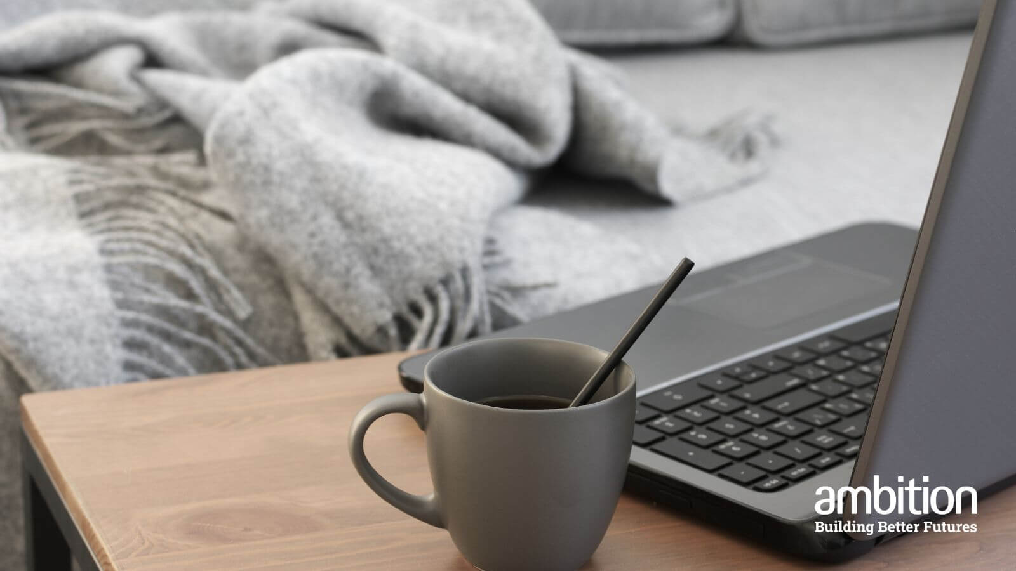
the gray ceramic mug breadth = 0.116 m
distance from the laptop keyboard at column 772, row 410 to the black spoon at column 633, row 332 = 0.158 m
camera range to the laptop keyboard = 0.807 m
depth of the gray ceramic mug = 0.659 m
